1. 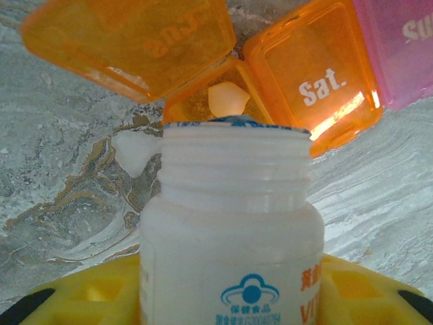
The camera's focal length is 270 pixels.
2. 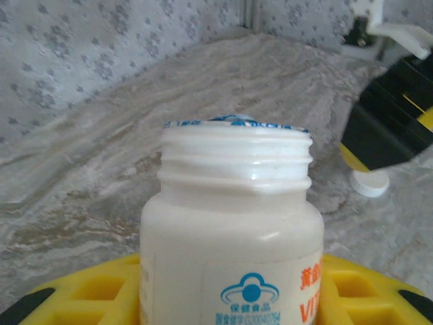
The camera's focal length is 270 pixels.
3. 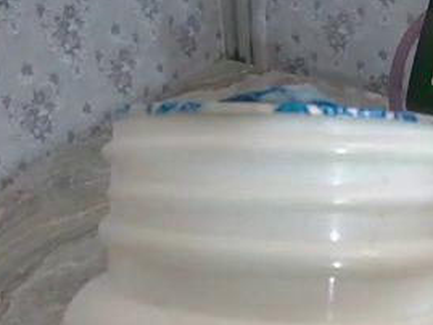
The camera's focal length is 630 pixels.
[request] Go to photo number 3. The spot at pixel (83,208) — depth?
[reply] 0.535 metres
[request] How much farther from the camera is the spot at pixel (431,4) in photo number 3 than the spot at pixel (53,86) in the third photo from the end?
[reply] 0.160 metres
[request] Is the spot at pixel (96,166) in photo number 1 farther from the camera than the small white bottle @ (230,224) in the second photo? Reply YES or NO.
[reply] YES
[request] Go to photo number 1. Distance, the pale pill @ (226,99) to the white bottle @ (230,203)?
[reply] 0.034 metres
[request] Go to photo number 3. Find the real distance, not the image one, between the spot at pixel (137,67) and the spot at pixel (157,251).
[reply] 0.669 metres
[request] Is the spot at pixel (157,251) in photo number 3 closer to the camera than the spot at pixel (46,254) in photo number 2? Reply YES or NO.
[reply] YES
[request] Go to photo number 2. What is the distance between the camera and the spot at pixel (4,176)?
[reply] 0.353 metres
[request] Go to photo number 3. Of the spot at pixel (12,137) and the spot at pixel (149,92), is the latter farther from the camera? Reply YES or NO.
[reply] YES
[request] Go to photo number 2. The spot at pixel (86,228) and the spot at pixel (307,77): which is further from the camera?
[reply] the spot at pixel (307,77)
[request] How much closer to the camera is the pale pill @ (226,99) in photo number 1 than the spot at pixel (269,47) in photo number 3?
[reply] 0.757 metres
